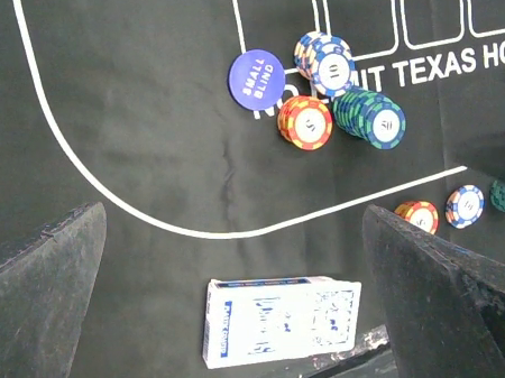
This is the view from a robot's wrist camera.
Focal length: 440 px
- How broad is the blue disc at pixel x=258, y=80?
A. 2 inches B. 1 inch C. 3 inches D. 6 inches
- A.
